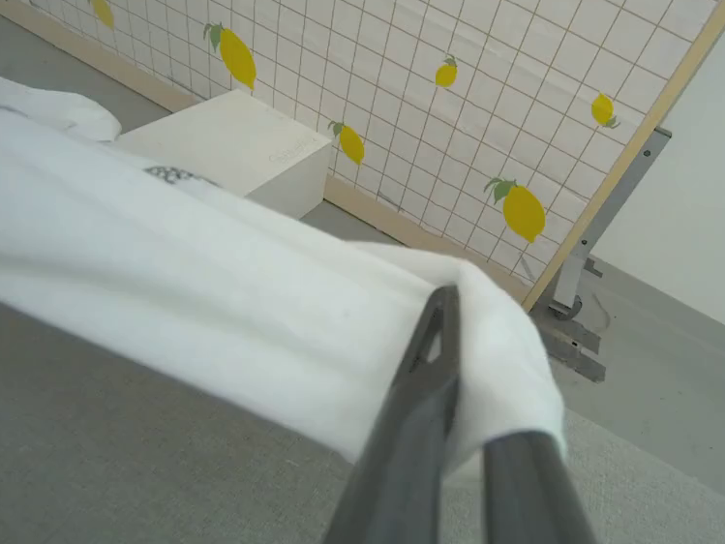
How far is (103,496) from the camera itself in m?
0.242

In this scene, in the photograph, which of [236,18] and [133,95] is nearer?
[236,18]

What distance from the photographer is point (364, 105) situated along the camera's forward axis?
0.809m

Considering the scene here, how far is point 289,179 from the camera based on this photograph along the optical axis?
2.732 ft

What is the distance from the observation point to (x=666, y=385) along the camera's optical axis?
0.832 metres

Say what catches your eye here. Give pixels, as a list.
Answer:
- garment (113, 268)

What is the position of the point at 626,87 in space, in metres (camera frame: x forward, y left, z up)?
(0.570, -0.344, 0.242)

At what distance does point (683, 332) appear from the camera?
923mm

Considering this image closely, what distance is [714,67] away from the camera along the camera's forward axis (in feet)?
2.075

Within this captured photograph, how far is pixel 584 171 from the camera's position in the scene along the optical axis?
0.663 metres

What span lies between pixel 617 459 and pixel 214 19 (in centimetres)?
91.6

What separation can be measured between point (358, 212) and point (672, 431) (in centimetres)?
70.3

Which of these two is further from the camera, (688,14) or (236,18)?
(236,18)

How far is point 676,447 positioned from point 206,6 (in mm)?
1120

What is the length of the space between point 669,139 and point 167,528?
33.11 inches

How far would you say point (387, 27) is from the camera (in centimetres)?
70.7

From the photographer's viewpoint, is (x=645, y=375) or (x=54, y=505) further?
(x=645, y=375)

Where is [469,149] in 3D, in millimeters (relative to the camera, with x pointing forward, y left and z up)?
(745, -171, 197)
